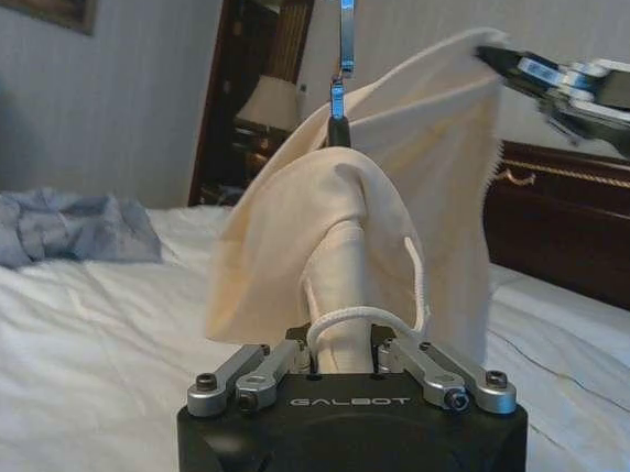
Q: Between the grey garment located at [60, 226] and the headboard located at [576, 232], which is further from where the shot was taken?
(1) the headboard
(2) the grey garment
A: 1
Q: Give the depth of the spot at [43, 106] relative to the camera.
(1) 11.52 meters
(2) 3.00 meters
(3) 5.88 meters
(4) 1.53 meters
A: 2
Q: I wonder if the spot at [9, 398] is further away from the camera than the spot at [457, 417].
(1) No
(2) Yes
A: 2
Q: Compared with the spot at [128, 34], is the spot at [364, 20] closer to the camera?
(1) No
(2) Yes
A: 2
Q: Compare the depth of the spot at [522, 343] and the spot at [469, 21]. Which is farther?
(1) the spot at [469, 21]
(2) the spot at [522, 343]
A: 1
